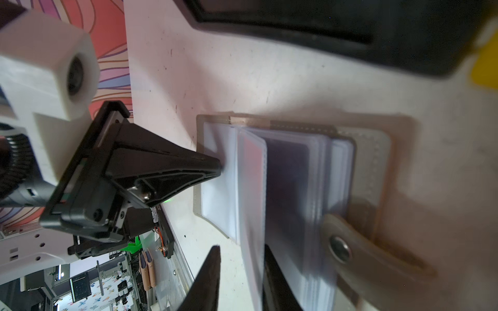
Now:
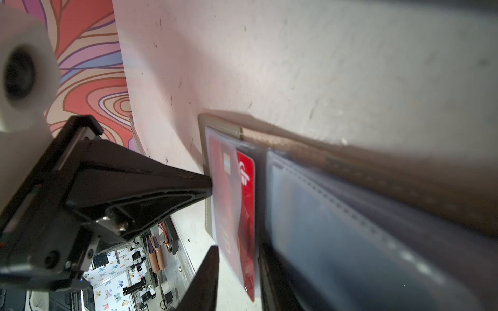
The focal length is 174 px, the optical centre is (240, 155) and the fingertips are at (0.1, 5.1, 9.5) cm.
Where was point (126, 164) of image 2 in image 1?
[150, 145]
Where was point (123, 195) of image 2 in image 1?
[148, 170]
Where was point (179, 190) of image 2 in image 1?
[192, 169]
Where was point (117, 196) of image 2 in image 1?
[144, 171]
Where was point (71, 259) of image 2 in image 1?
[109, 217]
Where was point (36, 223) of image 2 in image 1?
[86, 187]
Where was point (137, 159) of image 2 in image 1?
[159, 141]
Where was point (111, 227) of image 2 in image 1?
[138, 195]
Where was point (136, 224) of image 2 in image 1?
[157, 195]
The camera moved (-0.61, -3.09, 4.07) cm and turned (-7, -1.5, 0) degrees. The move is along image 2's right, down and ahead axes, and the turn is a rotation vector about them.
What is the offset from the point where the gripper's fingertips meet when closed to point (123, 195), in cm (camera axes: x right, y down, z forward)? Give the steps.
In image 1: (148, 170)
Lens distortion: small
With the camera's turn undone = (148, 170) rotated by (7, 1.5, 0) degrees = (154, 149)
Parallax in y = 149 - 195 = -46 px
Pixels from centre = 149 - 155 = -6 px
Depth = (focal length * move down - pixels from centre * move ahead) / parallax = (174 * (-3.09) - (-6) * 4.07) / (-46) = (-537.66 - (-24.42)) / (-46) = -513.24 / (-46) = 11.2 cm
Right of the camera ~ -7.5 cm
Down from the camera ~ 2.4 cm
Offset = (right, down, depth) - fingertips = (-7.5, 2.4, 11.2) - (0.1, 5.1, 9.5) = (-7.6, -2.7, 1.7) cm
Would closing now pinch that exact spot? no
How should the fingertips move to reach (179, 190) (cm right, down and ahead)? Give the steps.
In image 1: (192, 169)
Lens distortion: small
With the camera's turn undone = (192, 169) rotated by (7, 1.5, 0) degrees = (197, 148)
Parallax in y = 148 - 190 = -42 px
Pixels from centre = 148 - 155 = -7 px
Depth = (focal length * move down - pixels from centre * move ahead) / parallax = (174 * (-3.09) - (-7) * 4.07) / (-42) = (-537.66 - (-28.49)) / (-42) = -509.17 / (-42) = 12.1 cm
Right of the camera = (x - centre x) * depth / focal length = (179 - 240) * 12.1 / 174 = -4.2 cm
Down from the camera = (y - centre y) * depth / focal length = (190 - 155) * 12.1 / 174 = 2.4 cm
Offset = (right, down, depth) - fingertips = (-4.2, 2.4, 12.1) - (0.1, 5.1, 9.5) = (-4.3, -2.7, 2.6) cm
Would closing now pinch that exact spot? no
